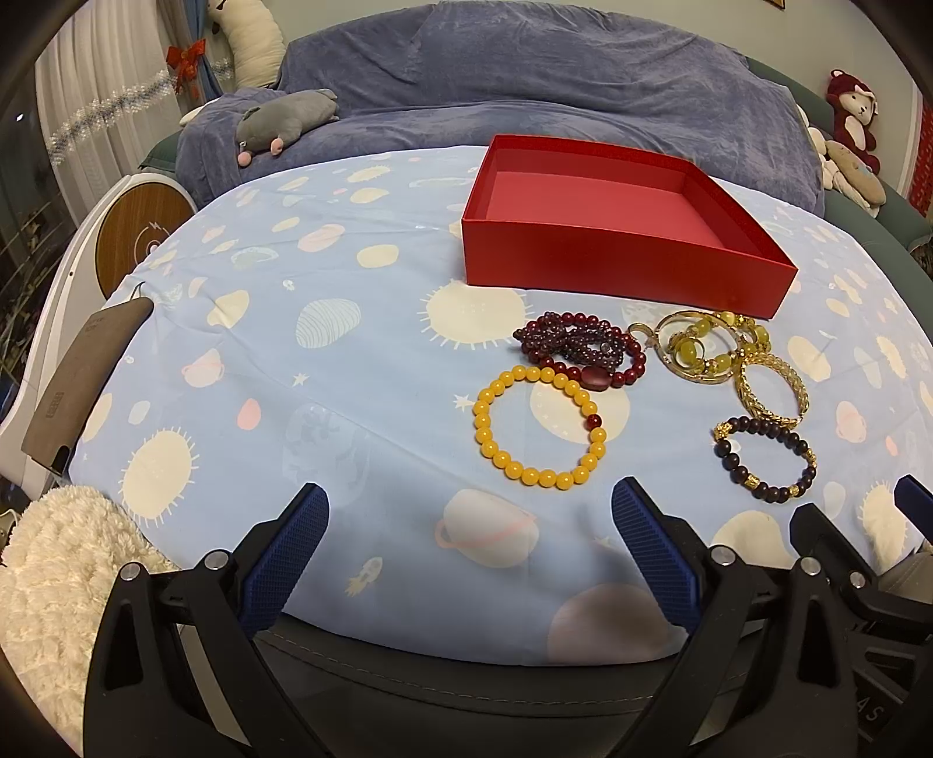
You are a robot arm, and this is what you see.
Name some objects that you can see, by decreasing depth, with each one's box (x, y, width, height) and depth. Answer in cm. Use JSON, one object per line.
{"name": "gray plush toy", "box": [236, 89, 102, 78], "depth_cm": 80.1}
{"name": "red box", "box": [462, 135, 335, 183], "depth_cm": 29.8}
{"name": "dark red bead bracelet", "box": [513, 311, 133, 80], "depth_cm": 19.4}
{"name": "gold bangle", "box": [628, 310, 129, 74], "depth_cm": 17.4}

